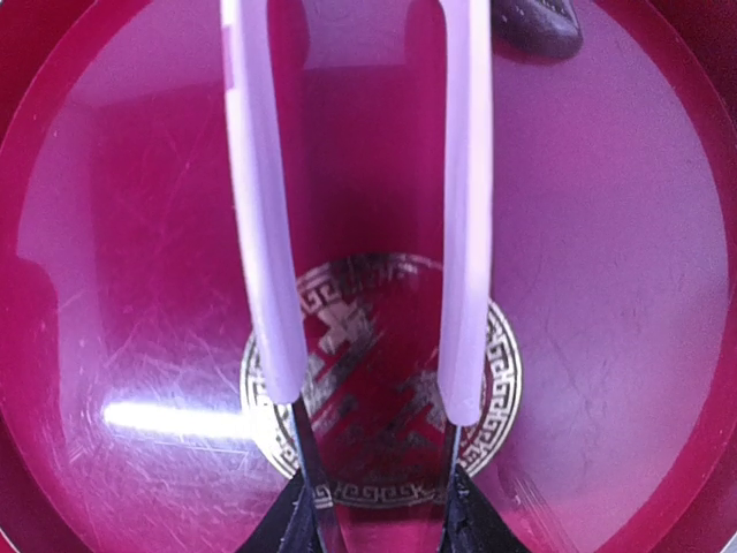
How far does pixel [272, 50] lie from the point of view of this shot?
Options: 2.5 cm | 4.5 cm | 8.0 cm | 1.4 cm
8.0 cm
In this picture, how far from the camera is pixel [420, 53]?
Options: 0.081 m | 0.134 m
0.081 m
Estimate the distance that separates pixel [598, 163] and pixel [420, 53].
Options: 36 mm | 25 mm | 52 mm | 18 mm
52 mm
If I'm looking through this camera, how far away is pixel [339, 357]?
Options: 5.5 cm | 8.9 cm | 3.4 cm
8.9 cm
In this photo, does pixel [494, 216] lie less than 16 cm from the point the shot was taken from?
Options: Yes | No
Yes
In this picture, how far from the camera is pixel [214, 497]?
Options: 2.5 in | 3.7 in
3.7 in
